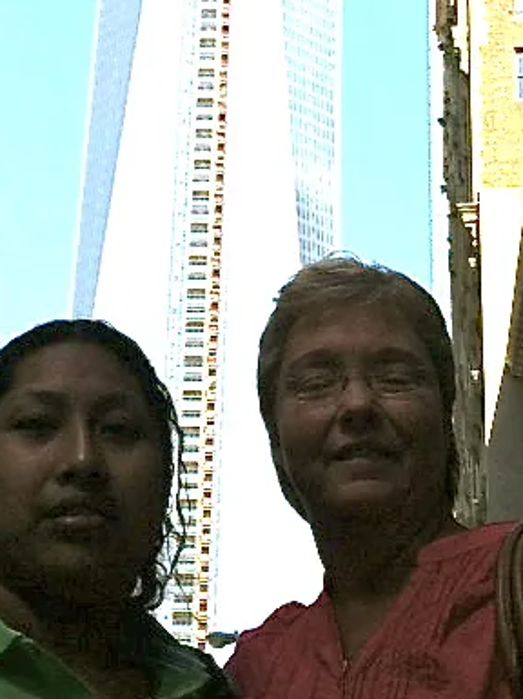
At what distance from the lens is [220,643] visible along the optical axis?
291 centimetres

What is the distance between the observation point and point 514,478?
2565 centimetres

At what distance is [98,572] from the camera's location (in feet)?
7.73

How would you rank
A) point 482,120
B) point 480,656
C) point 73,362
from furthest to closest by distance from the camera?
1. point 482,120
2. point 73,362
3. point 480,656

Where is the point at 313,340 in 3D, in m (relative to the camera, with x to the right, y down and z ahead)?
(0.08, -0.01, 2.51)

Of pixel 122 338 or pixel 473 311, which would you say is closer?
pixel 122 338

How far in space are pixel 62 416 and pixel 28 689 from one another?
1.34 feet

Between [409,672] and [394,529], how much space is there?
0.29m

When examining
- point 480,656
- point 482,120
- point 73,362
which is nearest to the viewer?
point 480,656

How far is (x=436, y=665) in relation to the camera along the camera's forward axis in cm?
216

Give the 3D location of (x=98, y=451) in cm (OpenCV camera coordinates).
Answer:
(-24, 15, 241)

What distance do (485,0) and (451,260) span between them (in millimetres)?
13003

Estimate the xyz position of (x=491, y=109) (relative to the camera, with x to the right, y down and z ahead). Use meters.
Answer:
(4.63, -4.83, 31.91)

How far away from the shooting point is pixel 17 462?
2398 millimetres

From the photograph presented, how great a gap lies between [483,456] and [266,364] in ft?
93.0

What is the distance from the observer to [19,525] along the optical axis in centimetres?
236

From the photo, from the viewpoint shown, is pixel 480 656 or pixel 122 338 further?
pixel 122 338

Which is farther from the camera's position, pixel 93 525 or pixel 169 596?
pixel 169 596

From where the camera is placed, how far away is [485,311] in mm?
29858

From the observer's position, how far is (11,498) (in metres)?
2.38

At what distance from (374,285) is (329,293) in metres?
0.07

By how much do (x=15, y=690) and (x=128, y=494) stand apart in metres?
0.33

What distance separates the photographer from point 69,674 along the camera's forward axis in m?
2.30
